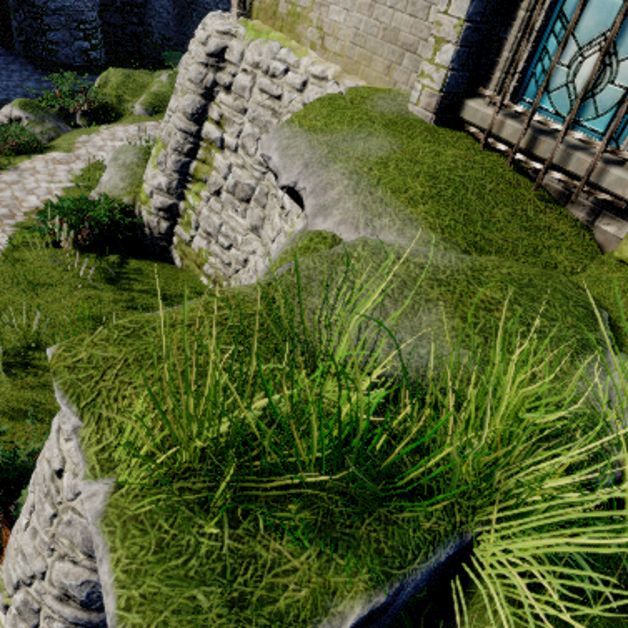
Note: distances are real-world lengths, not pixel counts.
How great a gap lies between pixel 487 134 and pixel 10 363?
7.27 meters

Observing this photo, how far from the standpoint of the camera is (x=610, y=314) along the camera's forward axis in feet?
14.6

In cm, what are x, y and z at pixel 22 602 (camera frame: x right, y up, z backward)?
(-235, -232, -403)

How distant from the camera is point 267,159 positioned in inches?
232

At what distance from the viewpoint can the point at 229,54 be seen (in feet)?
30.6

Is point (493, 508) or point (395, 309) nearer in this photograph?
point (493, 508)

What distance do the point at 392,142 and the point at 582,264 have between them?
2.30 meters

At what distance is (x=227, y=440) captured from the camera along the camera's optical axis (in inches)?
86.5

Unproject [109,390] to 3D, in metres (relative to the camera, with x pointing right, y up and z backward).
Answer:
(-0.97, -0.36, -2.43)

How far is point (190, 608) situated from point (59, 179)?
14599mm

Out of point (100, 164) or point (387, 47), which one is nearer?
point (387, 47)

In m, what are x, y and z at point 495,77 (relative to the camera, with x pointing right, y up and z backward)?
(1.99, 2.60, -6.20)

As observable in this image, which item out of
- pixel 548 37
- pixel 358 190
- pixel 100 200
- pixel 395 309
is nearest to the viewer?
pixel 395 309

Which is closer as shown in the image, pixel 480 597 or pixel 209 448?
pixel 209 448

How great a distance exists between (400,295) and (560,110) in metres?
3.61

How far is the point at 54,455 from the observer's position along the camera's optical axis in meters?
3.41

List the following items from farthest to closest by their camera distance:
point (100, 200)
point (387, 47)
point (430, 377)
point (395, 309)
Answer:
point (100, 200)
point (387, 47)
point (395, 309)
point (430, 377)

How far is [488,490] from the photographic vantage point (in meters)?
2.46

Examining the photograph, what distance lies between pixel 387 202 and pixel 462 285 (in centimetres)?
139

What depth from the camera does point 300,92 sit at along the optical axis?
830 centimetres

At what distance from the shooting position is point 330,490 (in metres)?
2.32

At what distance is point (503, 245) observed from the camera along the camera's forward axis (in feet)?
16.7

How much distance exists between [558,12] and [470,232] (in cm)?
263
